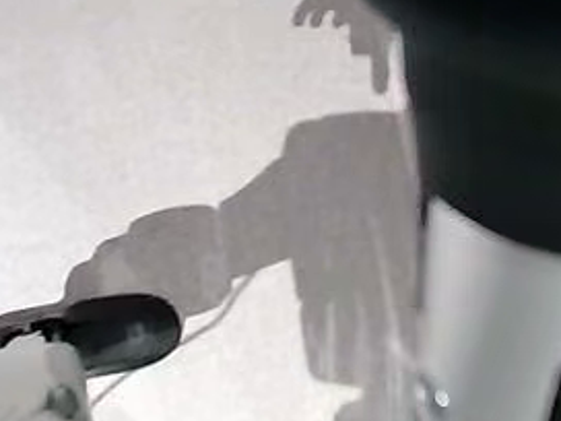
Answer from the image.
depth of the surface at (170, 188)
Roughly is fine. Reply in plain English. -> Depth: 22 inches.
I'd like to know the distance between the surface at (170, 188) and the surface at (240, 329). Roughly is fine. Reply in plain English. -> About 6 inches.
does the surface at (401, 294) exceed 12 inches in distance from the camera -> Yep.
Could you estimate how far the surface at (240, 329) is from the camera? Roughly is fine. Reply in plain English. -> 22 inches.
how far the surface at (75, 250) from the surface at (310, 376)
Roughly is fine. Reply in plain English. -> Straight line: 9 inches.
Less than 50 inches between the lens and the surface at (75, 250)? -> Yep.
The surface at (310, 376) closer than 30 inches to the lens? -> Yep.
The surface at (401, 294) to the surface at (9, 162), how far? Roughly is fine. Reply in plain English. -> Looks like 15 inches.
